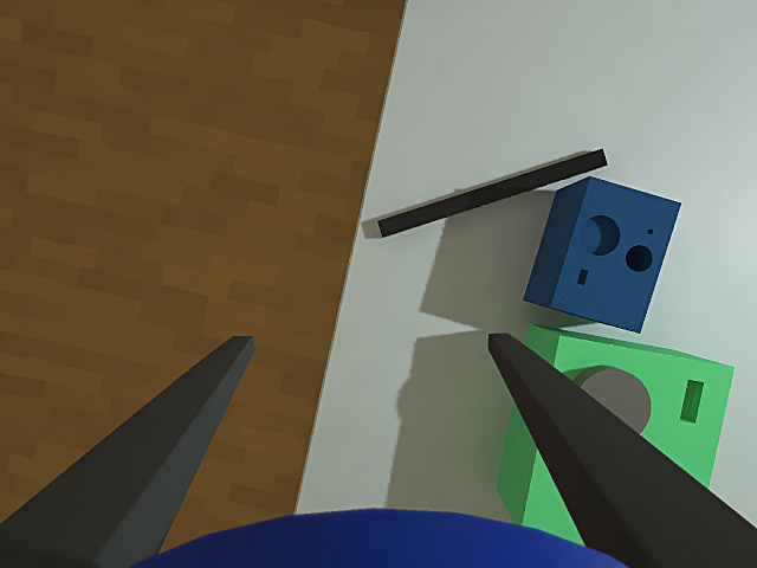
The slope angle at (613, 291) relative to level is 0 degrees.
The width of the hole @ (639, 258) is 0.019 meters.
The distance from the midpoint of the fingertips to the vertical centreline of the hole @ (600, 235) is 0.168 meters.
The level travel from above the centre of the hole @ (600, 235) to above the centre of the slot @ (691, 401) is 0.137 meters.
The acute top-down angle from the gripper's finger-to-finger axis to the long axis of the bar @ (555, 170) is 17 degrees.
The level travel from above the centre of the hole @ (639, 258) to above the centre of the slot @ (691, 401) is 0.110 meters.
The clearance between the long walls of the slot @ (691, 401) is 0.012 meters.
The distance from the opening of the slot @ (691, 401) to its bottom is 0.008 meters.
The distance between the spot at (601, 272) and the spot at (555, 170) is 0.102 meters.
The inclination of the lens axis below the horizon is 88 degrees.
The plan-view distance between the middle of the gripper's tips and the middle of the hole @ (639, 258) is 0.192 meters.
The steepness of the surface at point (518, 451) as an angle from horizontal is 90 degrees.
